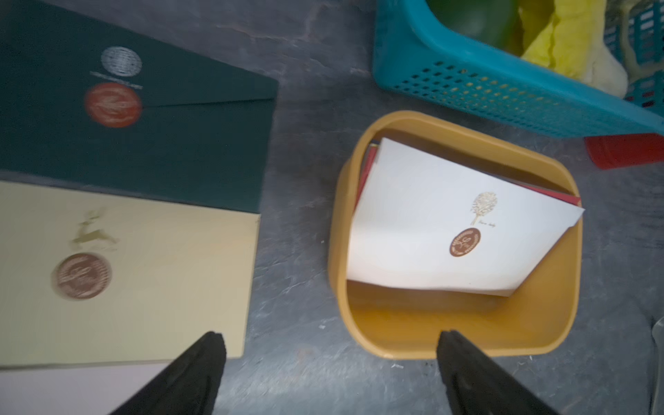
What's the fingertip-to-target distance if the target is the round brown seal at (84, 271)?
179 mm
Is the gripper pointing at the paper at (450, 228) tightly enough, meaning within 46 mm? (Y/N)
N
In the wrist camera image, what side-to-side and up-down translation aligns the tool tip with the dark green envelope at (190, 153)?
107 mm to the left and 42 mm up
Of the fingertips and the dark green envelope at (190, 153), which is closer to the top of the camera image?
the dark green envelope at (190, 153)
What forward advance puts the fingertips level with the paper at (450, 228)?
104 mm
